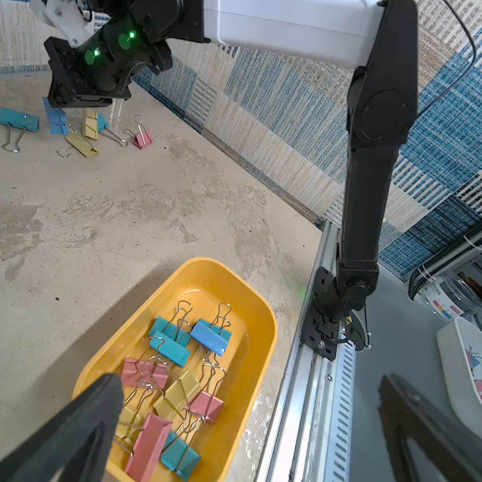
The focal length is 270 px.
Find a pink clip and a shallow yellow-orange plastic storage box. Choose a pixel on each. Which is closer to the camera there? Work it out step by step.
Pink clip: pixel (138, 370), depth ≈ 31.1 cm
Shallow yellow-orange plastic storage box: pixel (203, 283), depth ≈ 42.4 cm
Comparison: 31.1 < 42.4
Closer: pink clip
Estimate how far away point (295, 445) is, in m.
0.362
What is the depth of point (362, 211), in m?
0.380
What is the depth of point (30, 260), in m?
0.340
